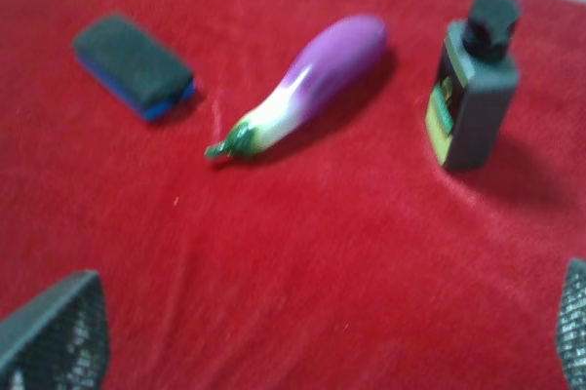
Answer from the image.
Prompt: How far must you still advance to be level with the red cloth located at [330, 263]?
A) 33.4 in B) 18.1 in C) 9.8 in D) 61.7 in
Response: C

